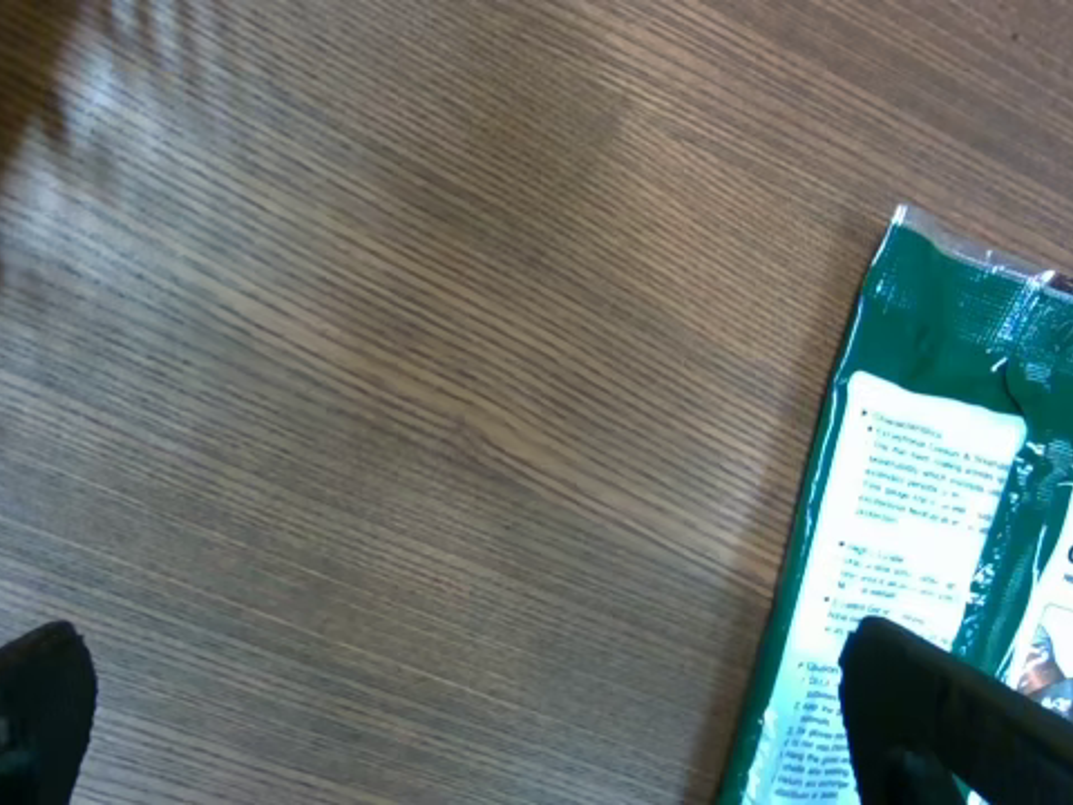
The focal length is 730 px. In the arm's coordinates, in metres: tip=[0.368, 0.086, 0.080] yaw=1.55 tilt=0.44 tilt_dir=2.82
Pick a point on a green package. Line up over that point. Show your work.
Green package: at (993, 499)
Spot straight below the gripper: (417, 519)
Error right in the image ~ 0.162 m
Error up in the image ~ 0.004 m
Image right, in the arm's axes = (cos(yaw), sin(yaw)) = (cos(1.55), sin(1.55)) = (0.021, 1.000)
Image up, in the arm's axes = (-sin(yaw), cos(yaw)) = (-1.000, 0.021)
Move = error right * image right + error up * image up = 0.162 * (0.021, 1.000) + 0.004 * (-1.000, 0.021) = (-0.001, 0.162) m
Target = tip + move = (0.368, 0.086) + (-0.001, 0.162) = (0.367, 0.248) m
Length of the move = sqrt((-0.001)**2 + 0.162**2) = 0.162 m
Lined up already (within 0.02 m)? 0.162 >= 0.02, so no
